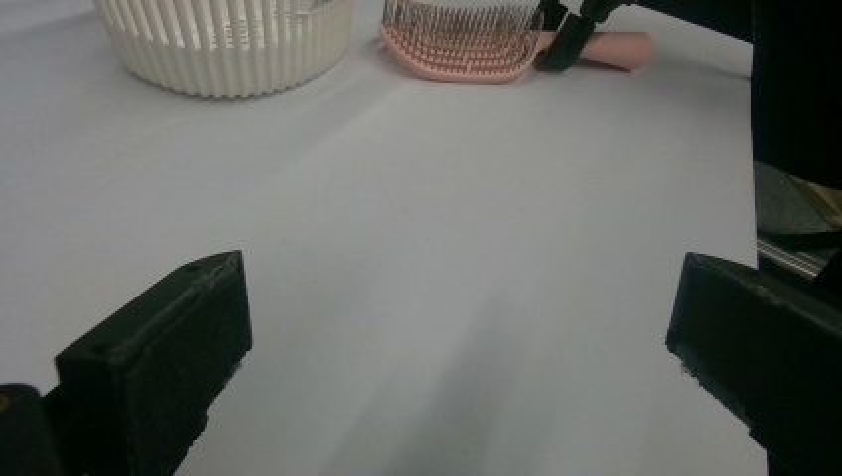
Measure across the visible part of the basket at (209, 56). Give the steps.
True span ~ 12.7 cm
Edge pixels: (116, 49), (344, 49)
Span in the image = 344 - 116 = 228 px
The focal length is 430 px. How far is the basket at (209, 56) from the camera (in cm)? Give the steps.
Distance = focal length * true span / span in the image = 430 * 12.7 / 228 = 24.0 cm
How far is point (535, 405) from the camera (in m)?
0.16
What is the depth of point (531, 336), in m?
0.18
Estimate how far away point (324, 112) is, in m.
0.26
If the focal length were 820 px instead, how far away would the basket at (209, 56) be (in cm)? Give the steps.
Distance = focal length * true span / span in the image = 820 * 12.7 / 228 = 45.7 cm
